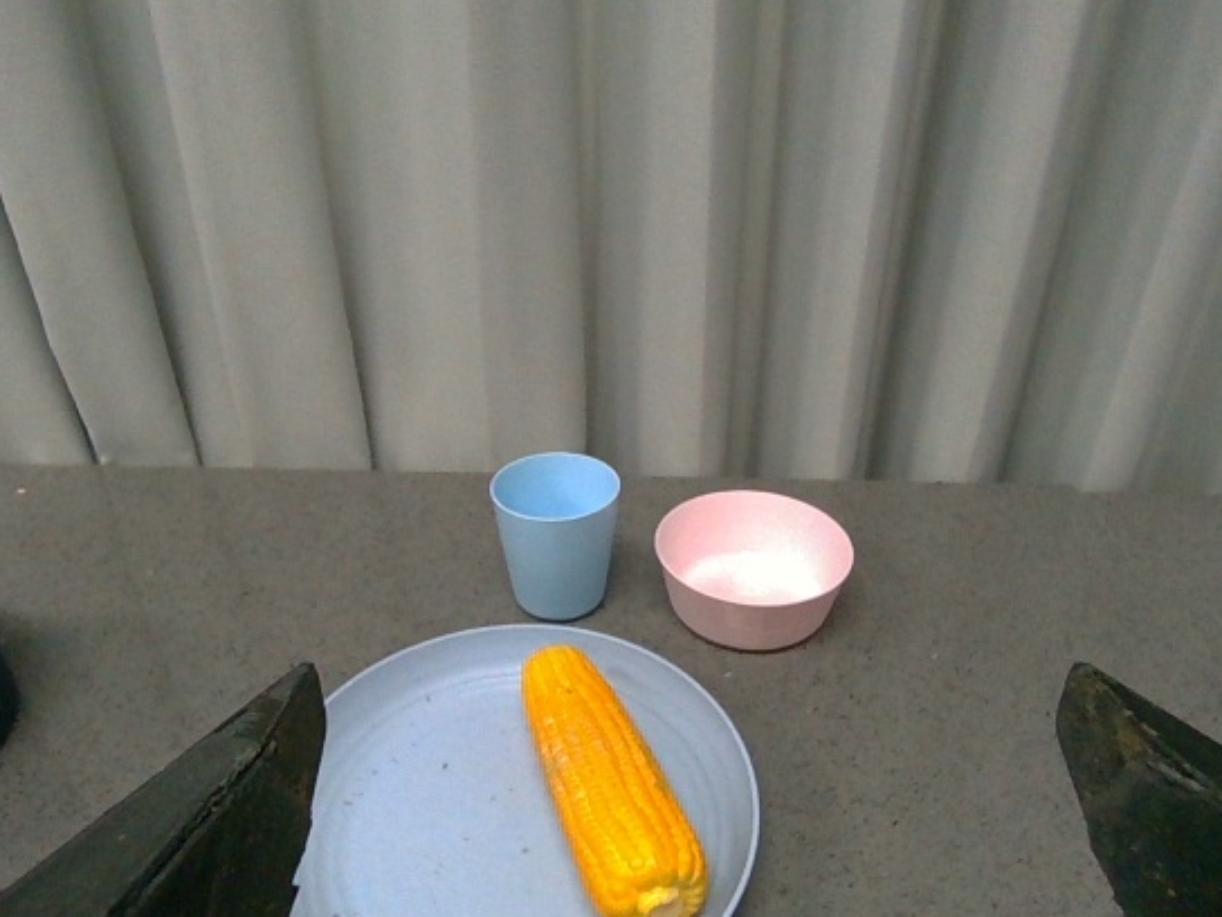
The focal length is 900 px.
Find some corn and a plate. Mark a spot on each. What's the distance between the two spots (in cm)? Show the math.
Corn: at (634, 843), depth: about 35.8 cm
Plate: at (441, 902), depth: about 38.4 cm
Gap in the image plane: about 9.0 cm
Depth gap = 38.4 - 35.8 = 2.6 cm
Total distance = sqrt(gap in the image plane^2 + depth gap^2) = sqrt(9.0^2 + 2.6^2) = 9.4 cm
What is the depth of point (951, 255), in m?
0.633
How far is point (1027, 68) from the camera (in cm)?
55.1
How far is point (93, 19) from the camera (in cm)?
55.2
